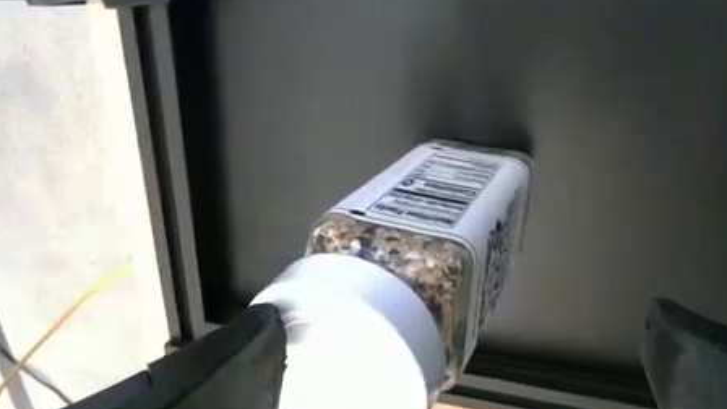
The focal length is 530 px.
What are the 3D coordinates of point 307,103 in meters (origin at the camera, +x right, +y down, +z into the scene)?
(-0.022, -0.041, 0.220)

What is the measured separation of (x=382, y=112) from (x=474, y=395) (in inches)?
5.50

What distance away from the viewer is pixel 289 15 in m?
0.207

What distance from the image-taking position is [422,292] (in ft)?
0.382

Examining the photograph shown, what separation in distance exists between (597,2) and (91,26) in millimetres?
183

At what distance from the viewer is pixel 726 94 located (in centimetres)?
17.1

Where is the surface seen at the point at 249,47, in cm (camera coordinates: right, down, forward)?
(-4.4, -6.1, 21.6)

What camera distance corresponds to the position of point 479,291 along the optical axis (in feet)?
0.454

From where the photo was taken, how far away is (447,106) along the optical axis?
0.676 ft

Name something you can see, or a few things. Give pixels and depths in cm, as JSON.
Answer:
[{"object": "white cap", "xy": [317, 365], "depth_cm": 11.4}]

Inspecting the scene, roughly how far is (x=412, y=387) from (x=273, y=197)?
0.151 m

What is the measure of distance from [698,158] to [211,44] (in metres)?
0.191

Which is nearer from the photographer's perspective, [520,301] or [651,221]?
[651,221]

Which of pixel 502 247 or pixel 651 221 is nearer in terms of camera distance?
pixel 502 247

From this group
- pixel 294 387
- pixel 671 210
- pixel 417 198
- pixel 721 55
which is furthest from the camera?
pixel 671 210

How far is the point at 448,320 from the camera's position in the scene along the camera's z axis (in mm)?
118

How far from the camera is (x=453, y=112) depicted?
206 mm

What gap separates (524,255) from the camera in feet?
0.717
